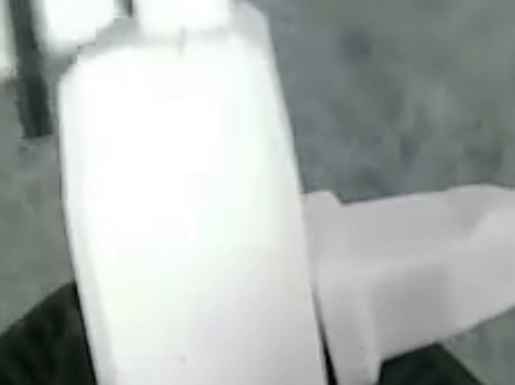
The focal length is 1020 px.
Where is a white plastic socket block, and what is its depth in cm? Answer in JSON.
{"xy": [181, 181], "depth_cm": 10.7}
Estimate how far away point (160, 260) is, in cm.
10.8
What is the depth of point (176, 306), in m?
0.108
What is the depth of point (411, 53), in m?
0.226
